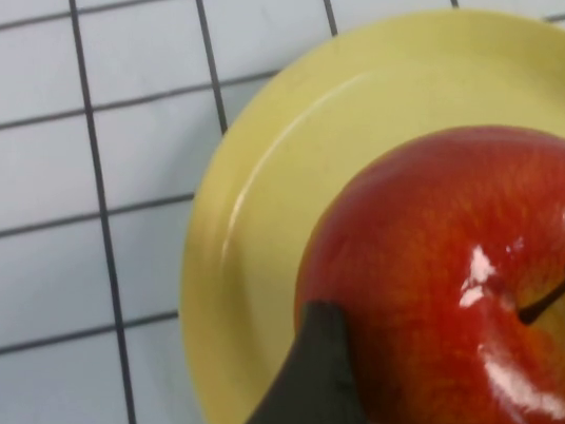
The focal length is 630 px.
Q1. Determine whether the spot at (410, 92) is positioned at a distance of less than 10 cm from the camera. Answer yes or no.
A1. no

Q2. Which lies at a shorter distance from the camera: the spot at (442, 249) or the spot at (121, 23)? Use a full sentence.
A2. Weighing the spot at (442, 249) against the spot at (121, 23) for camera distance, the nearer is the spot at (442, 249).

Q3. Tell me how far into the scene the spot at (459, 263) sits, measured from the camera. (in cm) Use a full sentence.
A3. Measured from the camera, the spot at (459, 263) is 9.5 cm away.

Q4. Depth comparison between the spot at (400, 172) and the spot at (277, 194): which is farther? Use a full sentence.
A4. Of the spot at (400, 172) and the spot at (277, 194), the more distant from the viewpoint is the spot at (277, 194).

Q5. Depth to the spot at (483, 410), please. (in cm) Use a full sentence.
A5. Along the camera's viewing axis, the spot at (483, 410) is 8.8 cm out.

